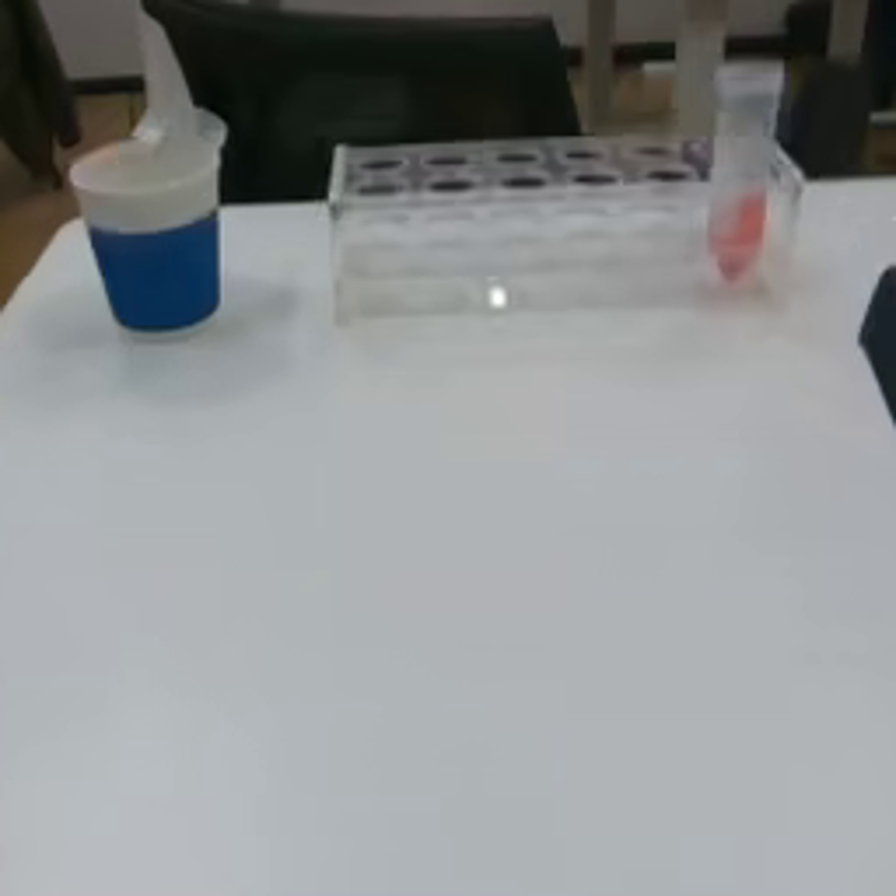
At its longest, the cup @ (145, 183) measures roughly 113 millimeters.
Measured across, the cup @ (145, 183) comes to 66 millimeters.
